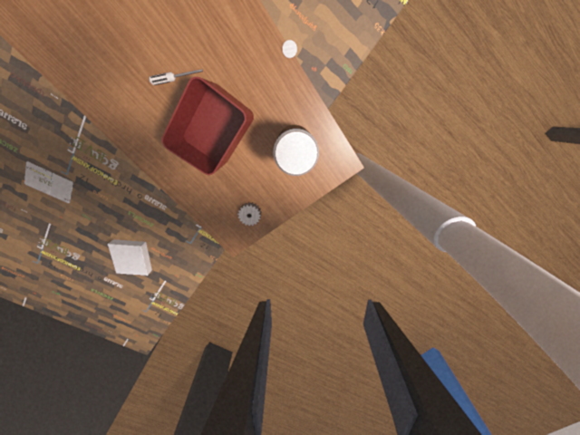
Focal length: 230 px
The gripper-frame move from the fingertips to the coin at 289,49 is 2 centimeters to the left, 15 centimeters up and 39 centimeters forward.
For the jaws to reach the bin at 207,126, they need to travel 17 centimeters to the left, 4 centimeters up and 38 centimeters forward.
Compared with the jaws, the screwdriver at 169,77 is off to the left.
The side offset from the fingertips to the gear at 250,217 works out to 10 centimeters to the left.
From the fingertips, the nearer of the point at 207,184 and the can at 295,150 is the can at 295,150.
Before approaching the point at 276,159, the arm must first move 3 centimeters to the left and 0 centimeters up.
